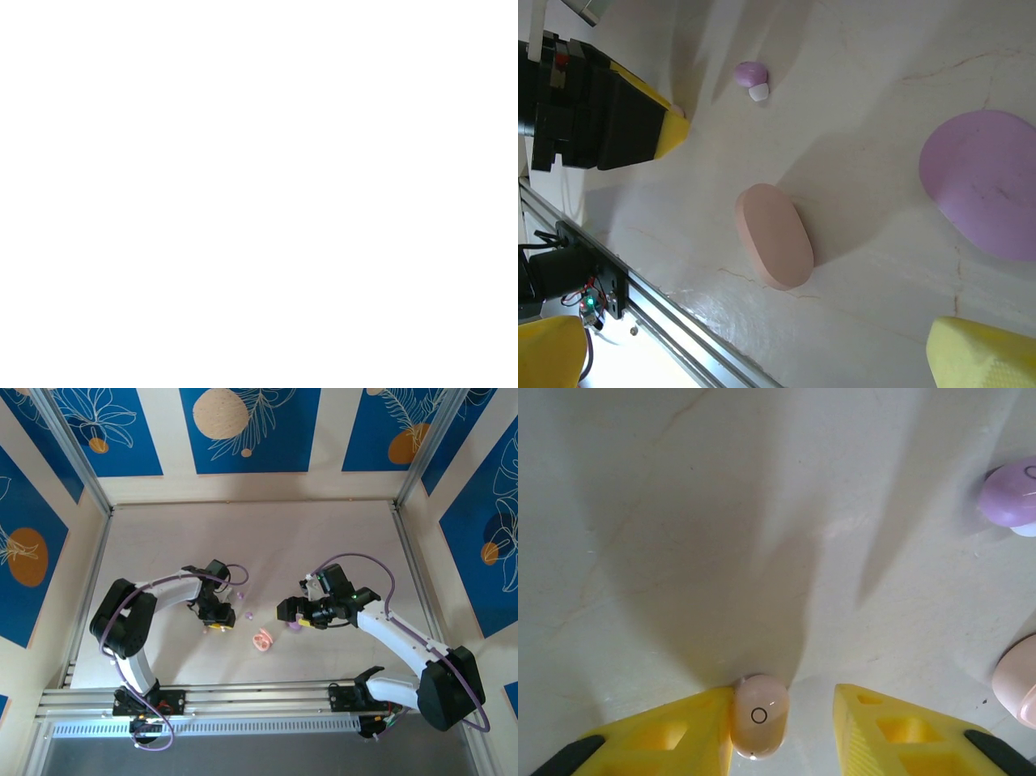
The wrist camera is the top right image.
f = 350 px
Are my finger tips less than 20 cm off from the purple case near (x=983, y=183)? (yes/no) yes
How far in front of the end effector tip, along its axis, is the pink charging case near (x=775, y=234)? approx. 8.9 cm
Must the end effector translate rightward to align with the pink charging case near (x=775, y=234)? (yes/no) yes
